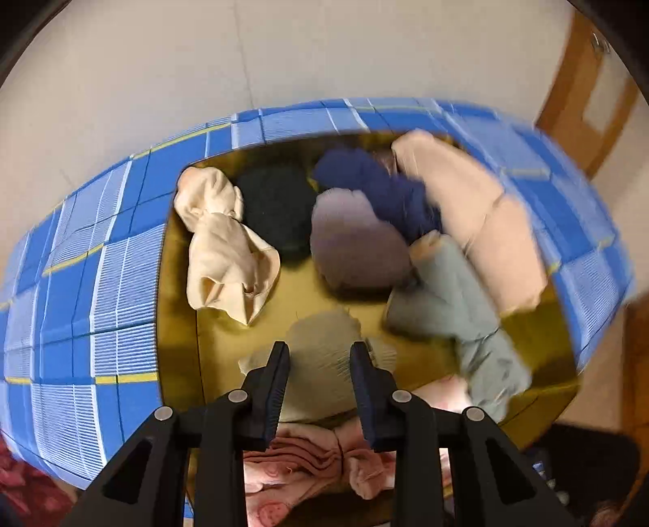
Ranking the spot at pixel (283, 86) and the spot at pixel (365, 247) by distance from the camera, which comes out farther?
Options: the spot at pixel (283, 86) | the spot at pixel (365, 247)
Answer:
the spot at pixel (283, 86)
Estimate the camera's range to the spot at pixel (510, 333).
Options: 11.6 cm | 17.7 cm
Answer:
17.7 cm
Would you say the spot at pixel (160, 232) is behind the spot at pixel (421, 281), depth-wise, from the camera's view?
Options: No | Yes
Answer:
Yes
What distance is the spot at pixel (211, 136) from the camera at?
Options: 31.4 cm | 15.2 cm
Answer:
31.4 cm
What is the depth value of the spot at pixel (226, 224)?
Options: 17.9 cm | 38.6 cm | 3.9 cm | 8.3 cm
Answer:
17.9 cm
